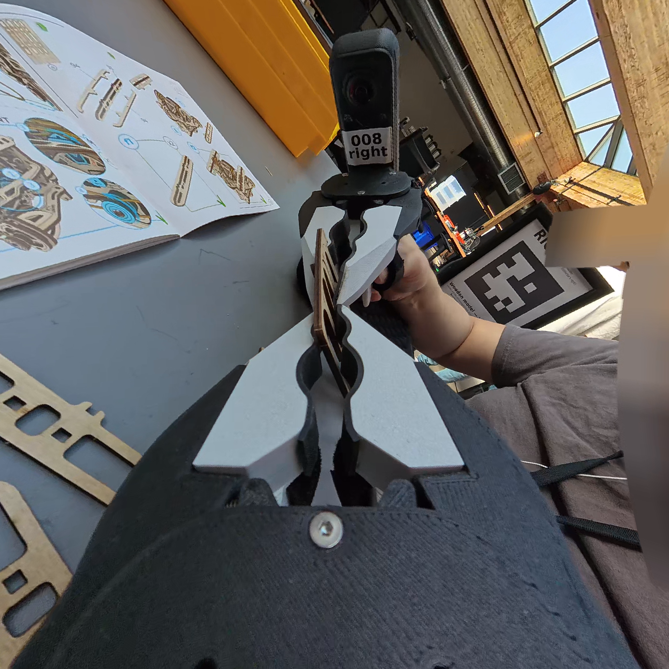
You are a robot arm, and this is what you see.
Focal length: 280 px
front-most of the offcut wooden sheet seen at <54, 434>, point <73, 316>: The offcut wooden sheet seen at <54, 434>.
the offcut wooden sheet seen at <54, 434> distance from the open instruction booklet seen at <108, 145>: 16 cm.
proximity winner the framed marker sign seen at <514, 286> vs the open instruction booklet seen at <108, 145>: The open instruction booklet.
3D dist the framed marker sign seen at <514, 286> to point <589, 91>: 678 cm.
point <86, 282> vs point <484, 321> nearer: Point <86, 282>.
